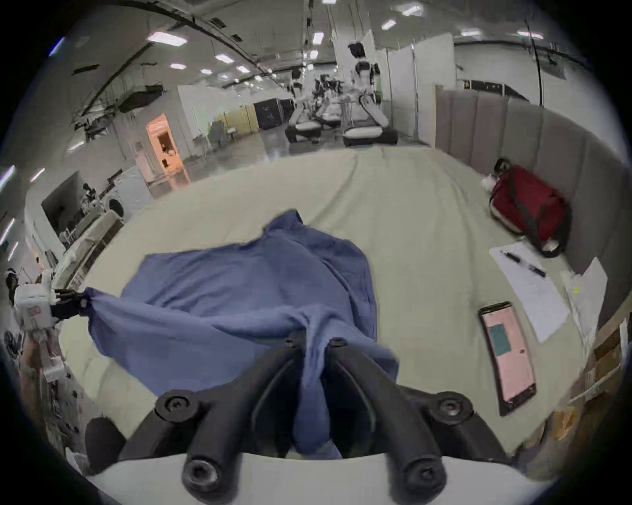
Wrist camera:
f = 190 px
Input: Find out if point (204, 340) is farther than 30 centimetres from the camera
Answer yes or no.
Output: No.
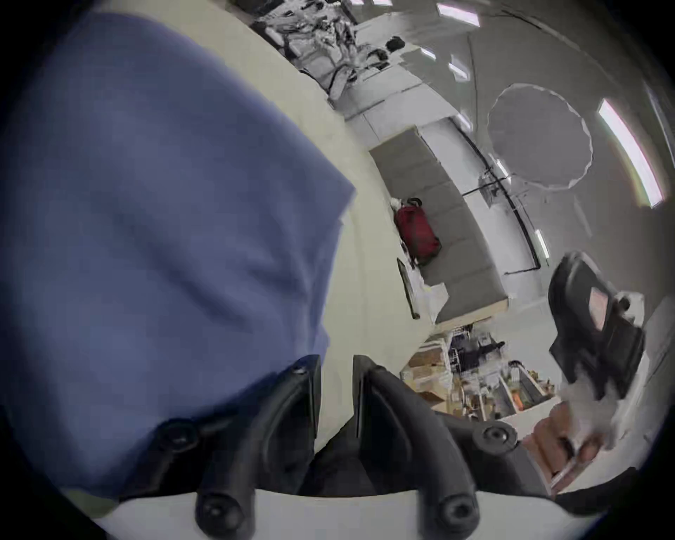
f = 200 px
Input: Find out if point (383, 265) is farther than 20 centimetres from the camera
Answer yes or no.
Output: Yes.
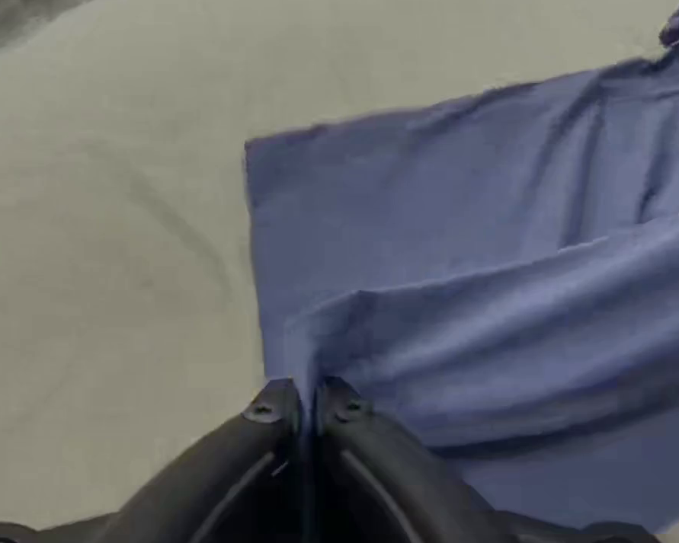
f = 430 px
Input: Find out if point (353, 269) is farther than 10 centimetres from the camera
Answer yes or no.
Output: Yes.
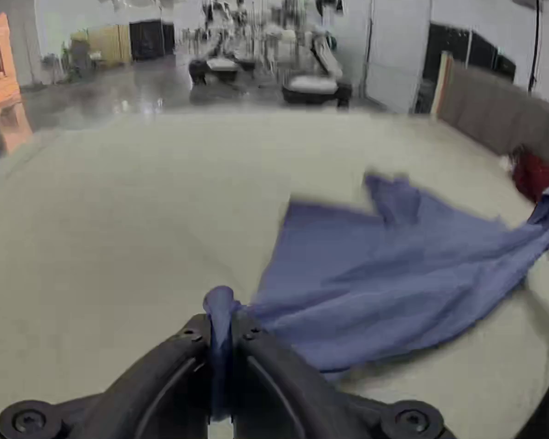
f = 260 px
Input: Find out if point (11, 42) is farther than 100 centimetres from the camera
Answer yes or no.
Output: Yes.
